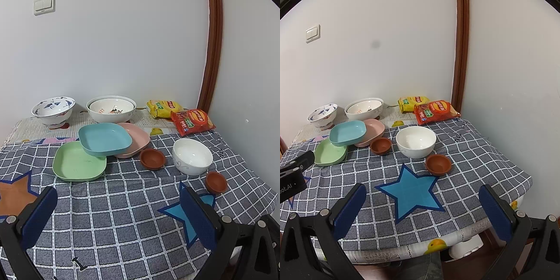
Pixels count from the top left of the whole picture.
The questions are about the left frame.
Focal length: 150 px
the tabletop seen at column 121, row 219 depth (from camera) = 27.1 centimeters
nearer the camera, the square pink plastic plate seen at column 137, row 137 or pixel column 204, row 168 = Pixel column 204, row 168
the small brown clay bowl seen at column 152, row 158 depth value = 41.8 centimeters
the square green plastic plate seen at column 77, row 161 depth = 38.0 centimeters
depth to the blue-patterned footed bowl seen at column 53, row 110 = 55.4 centimeters
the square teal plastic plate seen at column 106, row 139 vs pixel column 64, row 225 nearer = Pixel column 64, row 225
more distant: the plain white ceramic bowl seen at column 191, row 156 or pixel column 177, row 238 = The plain white ceramic bowl seen at column 191, row 156
